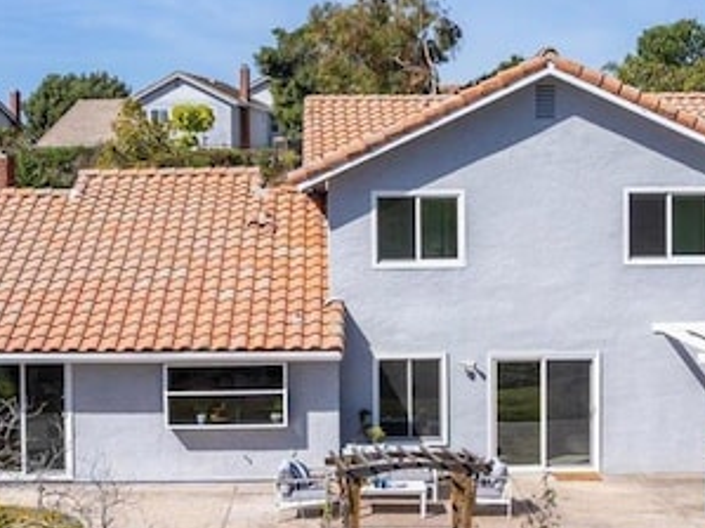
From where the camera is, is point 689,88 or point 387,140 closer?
point 387,140

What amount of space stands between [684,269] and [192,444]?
10.2 meters

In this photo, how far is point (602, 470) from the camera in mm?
24478

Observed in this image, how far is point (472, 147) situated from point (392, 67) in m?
38.7

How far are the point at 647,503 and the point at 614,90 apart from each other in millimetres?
7801

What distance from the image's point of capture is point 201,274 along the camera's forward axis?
24.8m

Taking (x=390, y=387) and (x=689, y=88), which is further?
(x=689, y=88)

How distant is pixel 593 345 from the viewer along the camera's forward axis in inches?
968

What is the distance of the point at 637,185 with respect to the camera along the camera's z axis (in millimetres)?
24668

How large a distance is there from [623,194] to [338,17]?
3961cm

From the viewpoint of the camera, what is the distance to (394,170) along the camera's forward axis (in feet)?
80.5

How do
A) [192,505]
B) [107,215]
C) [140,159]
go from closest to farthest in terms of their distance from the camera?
1. [192,505]
2. [107,215]
3. [140,159]

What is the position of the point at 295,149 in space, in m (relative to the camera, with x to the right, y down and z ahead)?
(-3.27, -6.59, 73.25)

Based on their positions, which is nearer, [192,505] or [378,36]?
[192,505]

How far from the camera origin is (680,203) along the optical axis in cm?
2480

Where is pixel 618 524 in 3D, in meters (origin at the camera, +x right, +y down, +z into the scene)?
(4.42, 4.32, 20.62)

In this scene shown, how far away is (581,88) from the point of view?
2428 centimetres

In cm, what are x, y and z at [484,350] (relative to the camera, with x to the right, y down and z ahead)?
(259, 169, 2455)

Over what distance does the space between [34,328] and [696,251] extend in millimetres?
12856

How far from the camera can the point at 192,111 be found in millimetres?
70076

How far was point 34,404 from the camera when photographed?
2354cm

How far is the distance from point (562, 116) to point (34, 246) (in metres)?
11.0

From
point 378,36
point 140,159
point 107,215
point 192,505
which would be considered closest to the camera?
point 192,505
